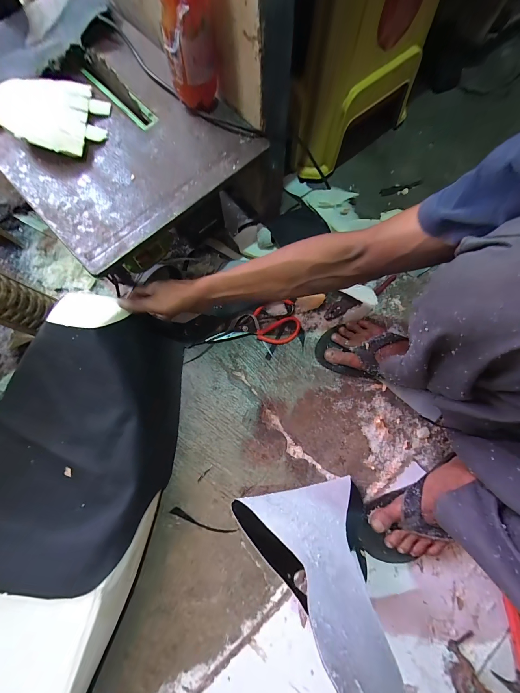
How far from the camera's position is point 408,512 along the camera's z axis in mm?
467

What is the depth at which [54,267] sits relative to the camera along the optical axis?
59.6cm

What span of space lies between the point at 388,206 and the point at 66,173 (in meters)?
0.68

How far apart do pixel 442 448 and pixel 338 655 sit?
46.0 centimetres

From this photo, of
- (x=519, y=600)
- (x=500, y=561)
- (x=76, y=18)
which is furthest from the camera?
(x=76, y=18)

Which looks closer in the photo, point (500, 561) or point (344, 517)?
point (500, 561)

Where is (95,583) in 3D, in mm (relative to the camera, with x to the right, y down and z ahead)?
(-237, 342, 389)

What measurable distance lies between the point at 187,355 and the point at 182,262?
0.22 metres

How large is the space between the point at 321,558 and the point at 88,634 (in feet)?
1.19

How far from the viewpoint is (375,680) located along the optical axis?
21.5 centimetres

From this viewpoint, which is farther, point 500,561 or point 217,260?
point 217,260

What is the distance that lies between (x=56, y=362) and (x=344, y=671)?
1.630ft

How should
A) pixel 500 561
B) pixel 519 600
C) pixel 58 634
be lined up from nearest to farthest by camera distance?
pixel 519 600 → pixel 500 561 → pixel 58 634

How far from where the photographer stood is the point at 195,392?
1.844 ft

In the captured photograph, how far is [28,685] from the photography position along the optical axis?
0.35m

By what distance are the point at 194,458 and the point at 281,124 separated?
24.71 inches

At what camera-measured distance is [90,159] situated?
40.1 centimetres

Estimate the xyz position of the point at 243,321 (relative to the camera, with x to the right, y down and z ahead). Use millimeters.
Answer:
(-35, -55, 580)

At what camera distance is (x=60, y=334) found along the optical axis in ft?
1.37

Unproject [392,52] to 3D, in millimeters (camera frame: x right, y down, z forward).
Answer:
(270, -600, 550)

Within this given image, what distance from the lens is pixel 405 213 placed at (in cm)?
29.6

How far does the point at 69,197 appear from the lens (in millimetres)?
384
